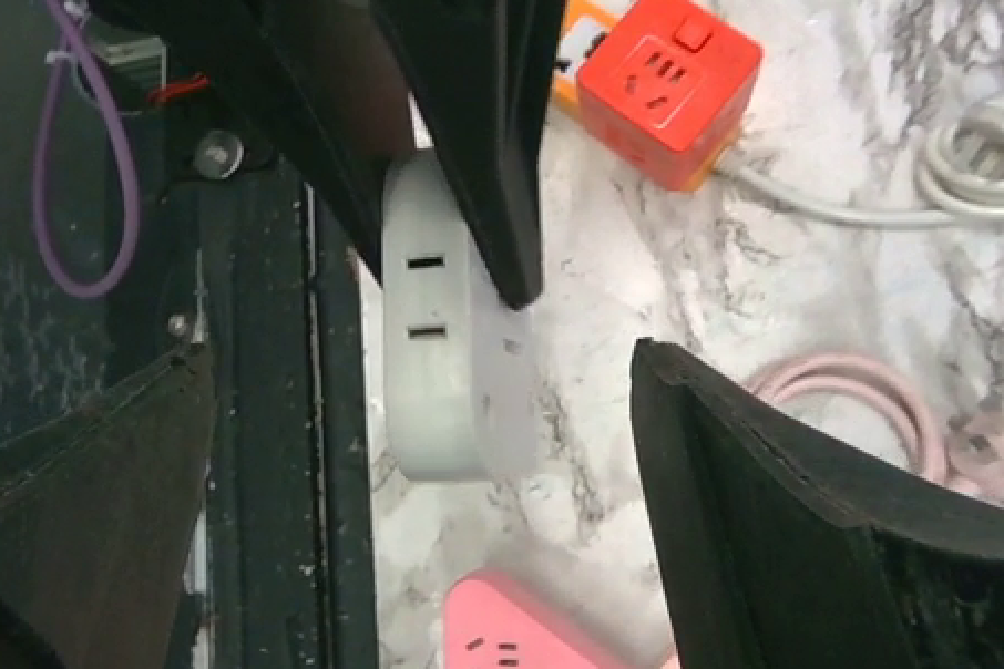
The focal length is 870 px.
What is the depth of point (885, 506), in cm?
7.7
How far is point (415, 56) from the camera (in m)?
0.126
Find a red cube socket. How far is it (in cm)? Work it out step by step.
Location: (668, 83)
Edge pixels: (619, 154), (719, 21)
Span in the image = √((719 − 619)² + (154 − 21)²) = 166 px
True span ≈ 7.3 cm
Depth = focal length × true span ÷ span in the image = 870 × 7.3 ÷ 166 = 38.3 cm
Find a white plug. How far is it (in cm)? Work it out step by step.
Location: (462, 419)
Edge pixels: (459, 213), (459, 479)
Span in the image = 479 − 213 = 266 px
True span ≈ 4.7 cm
Depth = focal length × true span ÷ span in the image = 870 × 4.7 ÷ 266 = 15.4 cm
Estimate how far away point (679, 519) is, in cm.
12.0
